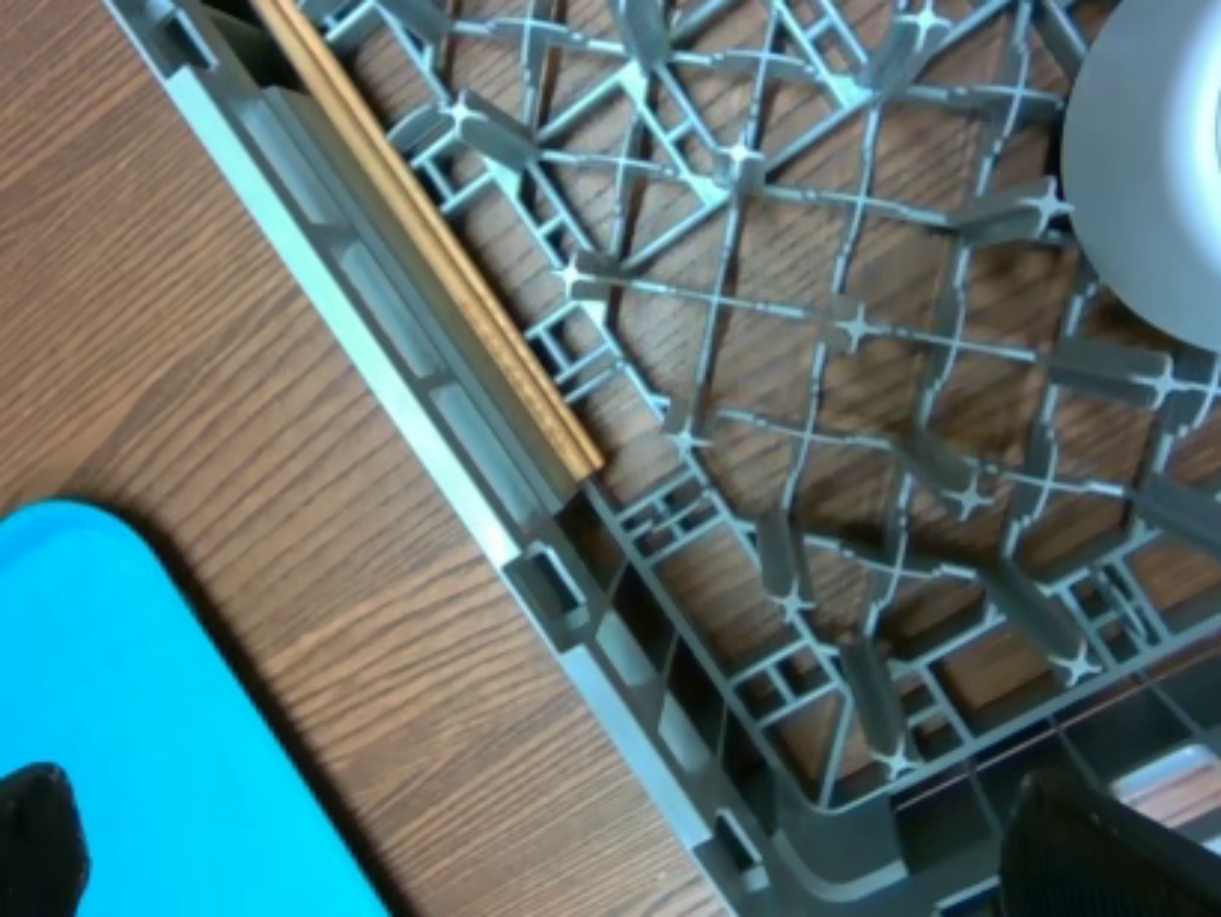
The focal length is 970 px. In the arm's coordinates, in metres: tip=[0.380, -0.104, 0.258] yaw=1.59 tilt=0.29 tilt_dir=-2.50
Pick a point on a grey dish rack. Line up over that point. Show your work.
Grey dish rack: pixel (841, 852)
Spot straight below the gripper: (669, 427)
Offset right in the picture ≈ 0.062 m
Offset up in the picture ≈ -0.134 m
Picture right, in the arm's axes = (cos(yaw), sin(yaw)) = (cos(1.59), sin(1.59)) = (-0.019, 1.000)
Picture up, in the arm's axes = (-sin(yaw), cos(yaw)) = (-1.000, -0.019)
Move = offset right · picture right + offset up · picture up = 0.062 · (-0.019, 1.000) + (-0.134) · (-1.000, -0.019) = (0.133, 0.065) m
Goal = tip + move = (0.380, -0.104) + (0.133, 0.065) = (0.513, -0.039) m
Distance to move = √(0.133² + 0.065²) = 0.148 m
Lined up before the move (within 0.02 m)? 0.148 ≥ 0.02, so no
